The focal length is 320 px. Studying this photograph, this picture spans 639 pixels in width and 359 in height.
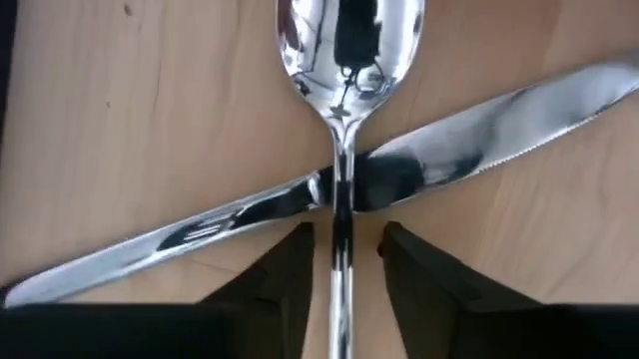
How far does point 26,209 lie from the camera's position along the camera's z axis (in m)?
0.101

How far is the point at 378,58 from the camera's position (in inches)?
3.40

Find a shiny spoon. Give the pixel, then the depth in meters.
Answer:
[344, 70], 0.087 meters

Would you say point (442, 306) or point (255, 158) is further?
point (255, 158)

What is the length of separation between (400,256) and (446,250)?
0.028 m

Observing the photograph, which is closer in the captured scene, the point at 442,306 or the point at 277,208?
the point at 442,306

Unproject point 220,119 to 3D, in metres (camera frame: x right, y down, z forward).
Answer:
(-0.031, -0.020, 0.099)

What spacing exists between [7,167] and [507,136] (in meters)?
0.155

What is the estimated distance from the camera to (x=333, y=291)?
0.104 m

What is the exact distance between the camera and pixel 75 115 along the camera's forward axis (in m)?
0.097

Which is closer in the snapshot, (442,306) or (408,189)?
(442,306)

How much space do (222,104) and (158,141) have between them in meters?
0.023

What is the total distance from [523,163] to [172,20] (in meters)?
0.117

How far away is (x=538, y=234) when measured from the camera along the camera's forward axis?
0.109 m

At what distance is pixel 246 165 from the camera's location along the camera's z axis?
3.99 inches

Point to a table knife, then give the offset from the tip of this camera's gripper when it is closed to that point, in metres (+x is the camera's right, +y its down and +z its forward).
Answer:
(429, 165), offset (0.022, -0.024, -0.012)

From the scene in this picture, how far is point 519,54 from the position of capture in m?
0.098

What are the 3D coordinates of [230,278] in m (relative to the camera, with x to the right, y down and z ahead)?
(-0.031, 0.032, 0.108)

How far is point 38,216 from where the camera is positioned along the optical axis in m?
0.102
